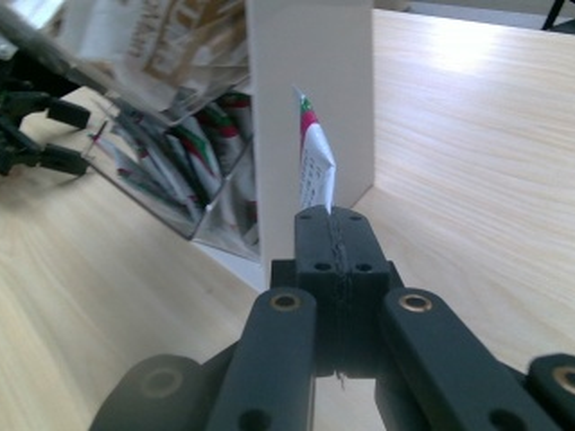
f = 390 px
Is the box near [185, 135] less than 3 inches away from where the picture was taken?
No.
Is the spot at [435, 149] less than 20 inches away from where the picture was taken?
Yes.
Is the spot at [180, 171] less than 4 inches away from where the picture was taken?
No.
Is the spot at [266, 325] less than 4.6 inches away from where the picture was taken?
Yes.
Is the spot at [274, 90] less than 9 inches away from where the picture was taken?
Yes.
